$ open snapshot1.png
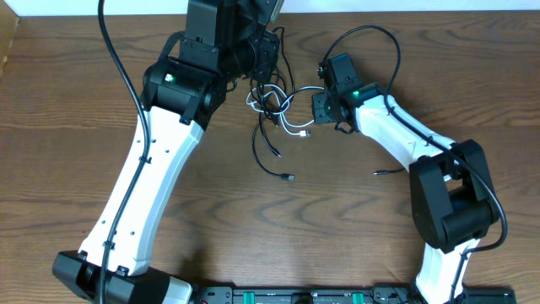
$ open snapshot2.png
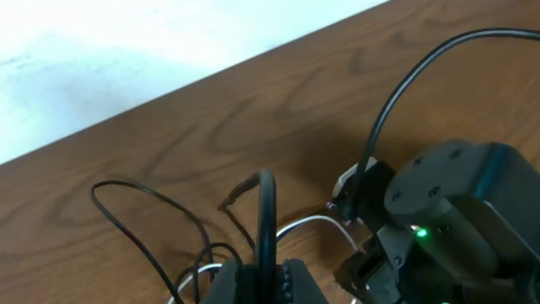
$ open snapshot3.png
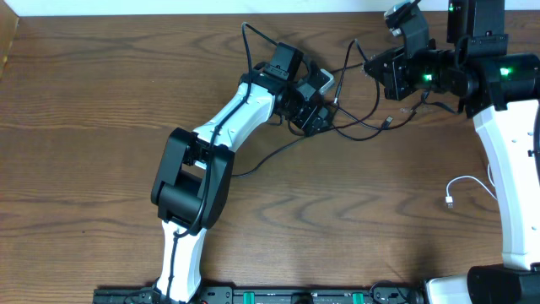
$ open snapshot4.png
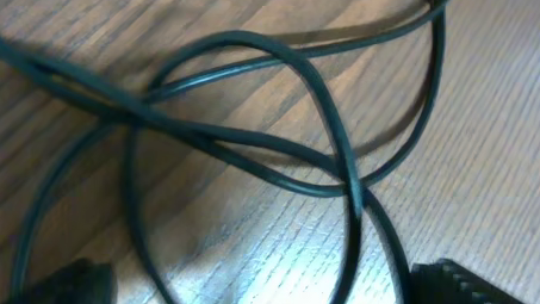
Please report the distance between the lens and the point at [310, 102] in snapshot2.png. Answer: 0.539 meters, roughly.
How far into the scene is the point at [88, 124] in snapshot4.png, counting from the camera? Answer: Somewhere near 0.136 meters.
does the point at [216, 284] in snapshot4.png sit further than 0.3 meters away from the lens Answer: no
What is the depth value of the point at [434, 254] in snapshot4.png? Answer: The depth is 0.183 meters.
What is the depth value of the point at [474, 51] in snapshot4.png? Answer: The camera is 0.203 meters from the point at [474, 51] in snapshot4.png.
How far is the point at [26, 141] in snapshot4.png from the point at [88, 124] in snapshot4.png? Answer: approx 0.020 meters
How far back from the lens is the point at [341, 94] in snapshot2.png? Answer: It's roughly 0.548 meters from the lens.
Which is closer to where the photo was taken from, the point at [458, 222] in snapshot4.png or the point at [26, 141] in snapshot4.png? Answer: Closer: the point at [26, 141] in snapshot4.png
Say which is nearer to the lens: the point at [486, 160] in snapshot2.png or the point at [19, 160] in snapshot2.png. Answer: The point at [486, 160] in snapshot2.png is in front.
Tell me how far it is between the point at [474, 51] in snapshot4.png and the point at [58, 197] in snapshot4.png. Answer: Estimated: 0.206 meters.
